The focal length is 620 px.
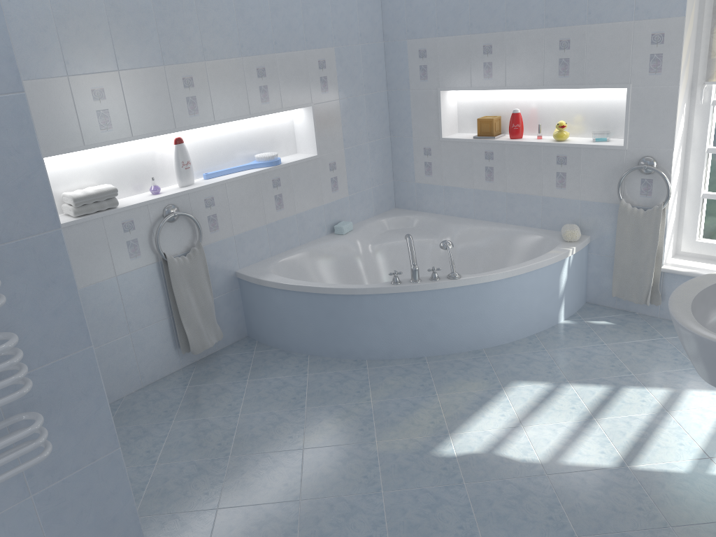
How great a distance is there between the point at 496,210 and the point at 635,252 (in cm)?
97

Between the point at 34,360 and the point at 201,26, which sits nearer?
the point at 34,360

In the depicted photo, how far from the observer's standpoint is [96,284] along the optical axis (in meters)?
3.15

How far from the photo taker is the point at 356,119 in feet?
14.2

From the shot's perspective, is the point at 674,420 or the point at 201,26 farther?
the point at 201,26

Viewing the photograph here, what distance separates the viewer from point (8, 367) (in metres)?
1.40

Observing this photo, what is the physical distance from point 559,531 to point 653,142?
86.6 inches

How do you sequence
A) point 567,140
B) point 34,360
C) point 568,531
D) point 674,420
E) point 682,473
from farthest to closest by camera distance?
1. point 567,140
2. point 674,420
3. point 682,473
4. point 568,531
5. point 34,360

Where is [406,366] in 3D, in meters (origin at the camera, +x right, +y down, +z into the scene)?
(0.27, 0.54, 3.41)

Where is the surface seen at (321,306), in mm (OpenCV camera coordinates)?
(-206, 214, 3479)

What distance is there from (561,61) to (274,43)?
1689 millimetres

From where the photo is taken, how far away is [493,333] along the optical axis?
11.5 ft

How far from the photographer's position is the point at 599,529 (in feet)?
7.26

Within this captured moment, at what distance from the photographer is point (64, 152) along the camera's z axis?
115 inches

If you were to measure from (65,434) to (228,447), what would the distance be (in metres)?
1.27

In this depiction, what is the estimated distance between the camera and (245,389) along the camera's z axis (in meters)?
3.34

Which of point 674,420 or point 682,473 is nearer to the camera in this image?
point 682,473

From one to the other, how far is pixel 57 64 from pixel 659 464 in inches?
123

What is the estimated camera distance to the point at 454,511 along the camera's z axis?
2360 millimetres

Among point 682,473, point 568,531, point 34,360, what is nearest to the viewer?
point 34,360

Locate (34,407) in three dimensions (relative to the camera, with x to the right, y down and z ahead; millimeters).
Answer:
(-831, 357, 1594)

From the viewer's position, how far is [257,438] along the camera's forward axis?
291 centimetres

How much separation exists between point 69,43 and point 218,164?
3.68 feet
